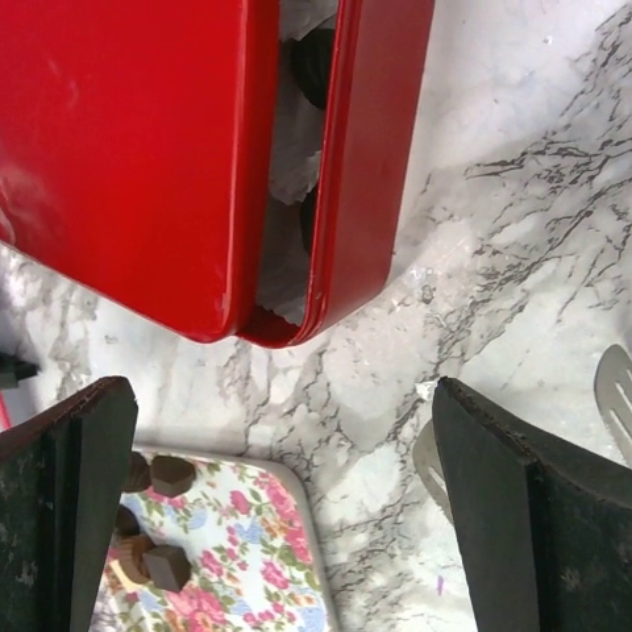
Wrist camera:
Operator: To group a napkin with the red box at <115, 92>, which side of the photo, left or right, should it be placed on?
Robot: Left.
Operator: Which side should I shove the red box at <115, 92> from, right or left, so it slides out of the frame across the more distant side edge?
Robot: Left.
